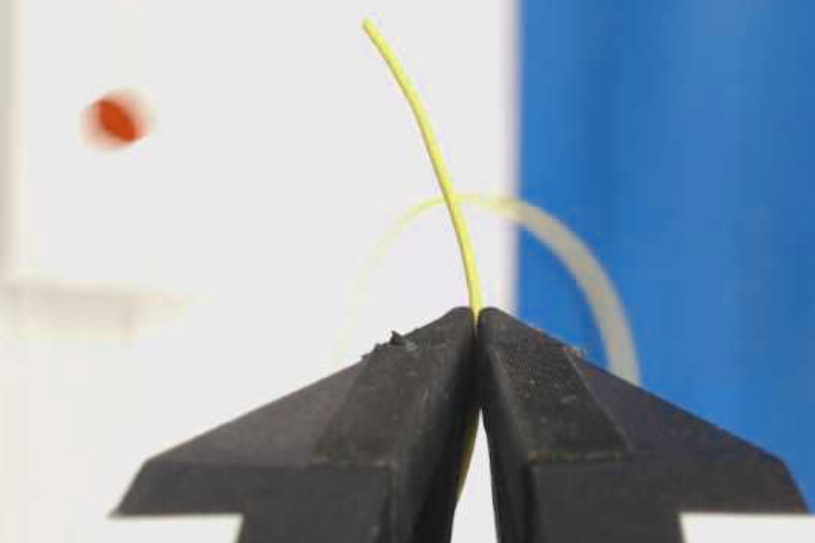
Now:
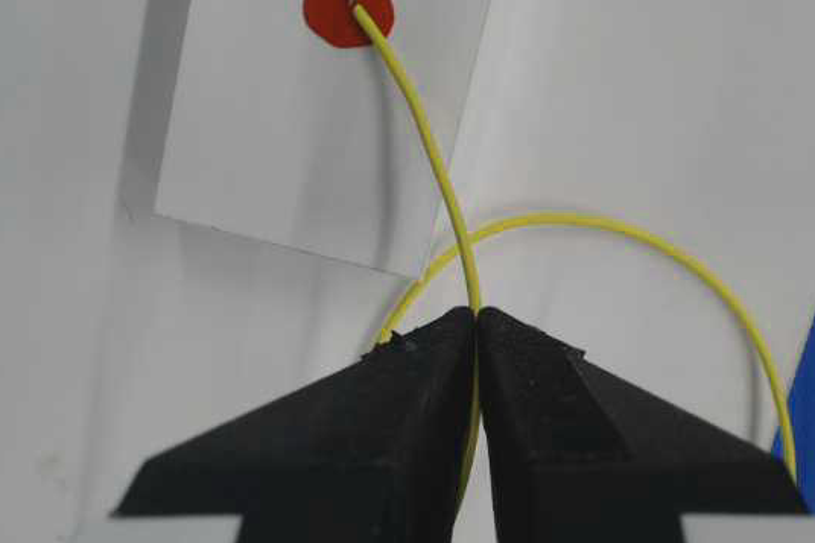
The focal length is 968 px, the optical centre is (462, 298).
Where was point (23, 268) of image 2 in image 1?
out of view
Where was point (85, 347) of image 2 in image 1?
out of view
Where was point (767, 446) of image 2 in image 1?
hidden
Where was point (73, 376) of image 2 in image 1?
out of view
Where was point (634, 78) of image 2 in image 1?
[343, 149]
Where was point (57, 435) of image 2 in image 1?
out of view
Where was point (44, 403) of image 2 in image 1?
out of view
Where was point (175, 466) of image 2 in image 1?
on the gripper
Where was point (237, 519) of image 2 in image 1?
on the gripper
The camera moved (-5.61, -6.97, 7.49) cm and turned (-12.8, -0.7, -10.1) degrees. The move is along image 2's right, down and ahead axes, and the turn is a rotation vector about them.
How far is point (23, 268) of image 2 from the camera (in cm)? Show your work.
In image 1: out of view, so can't triangulate
Depth by eye ≈ 20.4 cm
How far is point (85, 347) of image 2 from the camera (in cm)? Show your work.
In image 1: out of view, so can't triangulate
Depth by eye ≈ 20.9 cm
